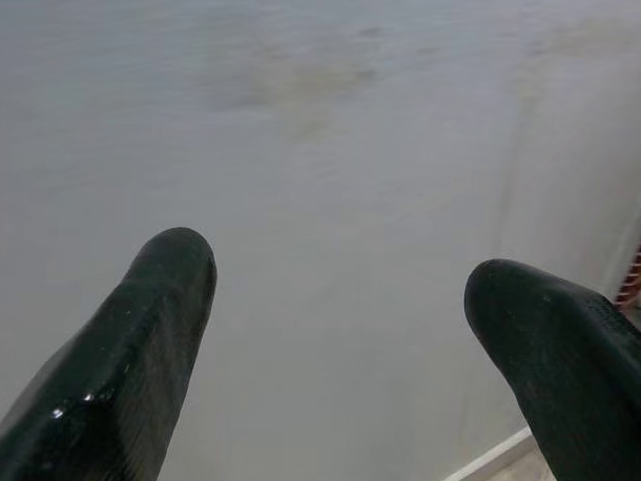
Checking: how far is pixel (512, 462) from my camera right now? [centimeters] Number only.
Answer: 86.7
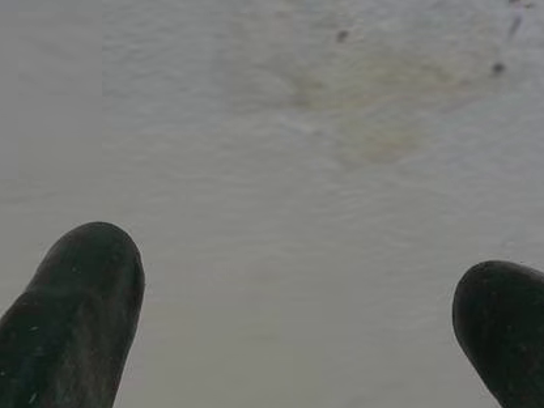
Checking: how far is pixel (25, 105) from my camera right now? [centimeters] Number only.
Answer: 20.0
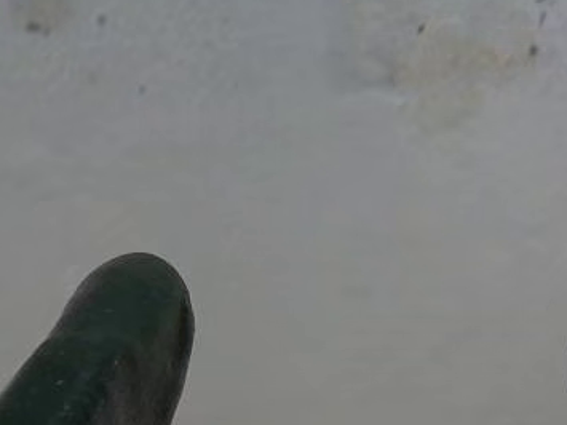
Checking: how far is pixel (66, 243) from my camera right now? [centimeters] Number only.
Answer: 34.6
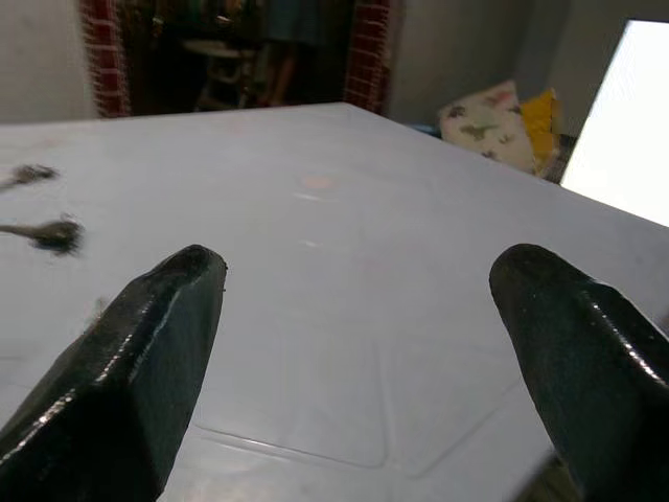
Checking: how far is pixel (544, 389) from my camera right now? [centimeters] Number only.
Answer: 8.1
